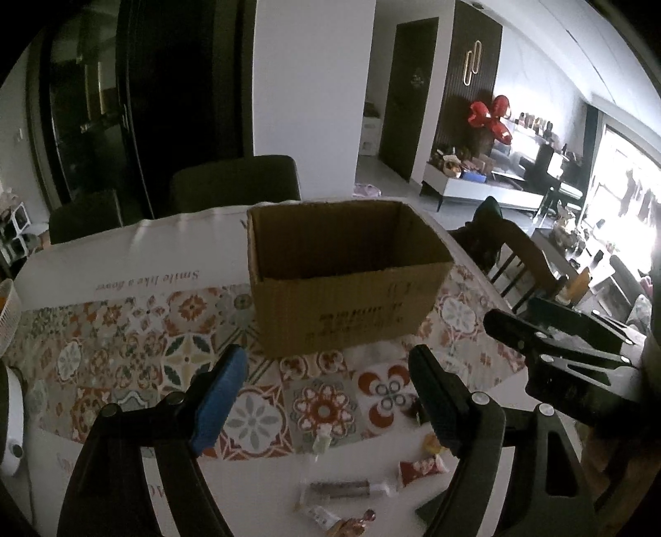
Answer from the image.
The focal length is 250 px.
- camera-to-point at [460, 148] distance: 213.7 centimetres
- depth at the point at [166, 353]: 31.2 centimetres
- distance camera to the point at [418, 204]: 232.0 centimetres
